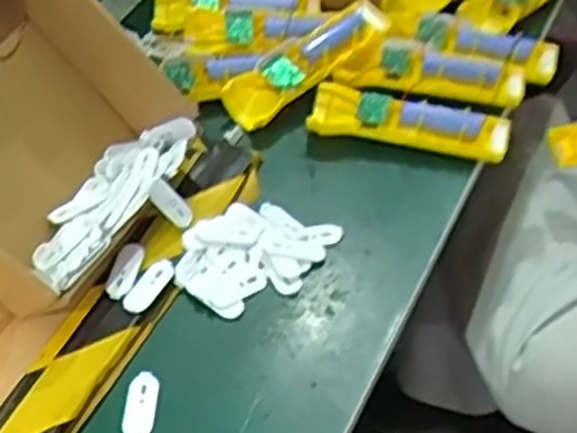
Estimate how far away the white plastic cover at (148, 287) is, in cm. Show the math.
Edge pixels: (170, 260), (128, 313)
Physical size: about 4.9 cm
Size in pixels = sqrt((170 - 128)^2 + (313 - 260)^2) = 68 px
Focal length: about 800 px
Distance = focal length * physical size / size in pixels = 800 * 4.9 / 68 = 57.6 cm
